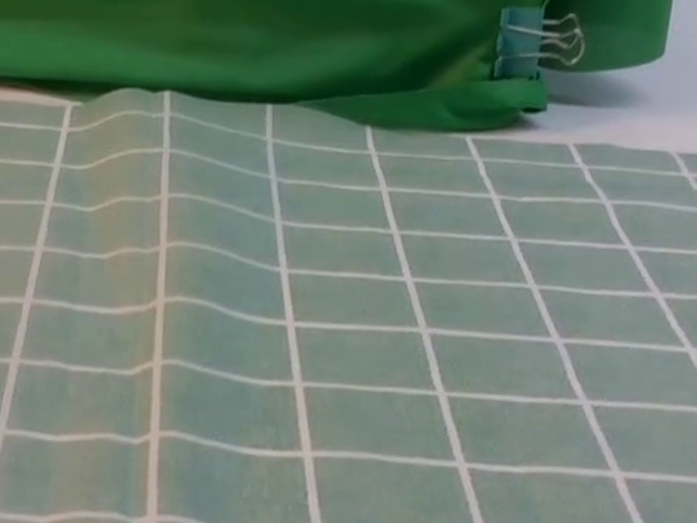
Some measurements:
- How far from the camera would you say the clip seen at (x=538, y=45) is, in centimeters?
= 67.2
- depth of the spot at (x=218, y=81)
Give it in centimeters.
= 66.8
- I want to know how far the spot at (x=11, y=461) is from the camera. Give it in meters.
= 0.395
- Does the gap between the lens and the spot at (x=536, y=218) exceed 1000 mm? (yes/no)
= No.
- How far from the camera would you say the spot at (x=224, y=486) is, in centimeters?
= 39.7
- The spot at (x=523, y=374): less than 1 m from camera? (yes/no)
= Yes.
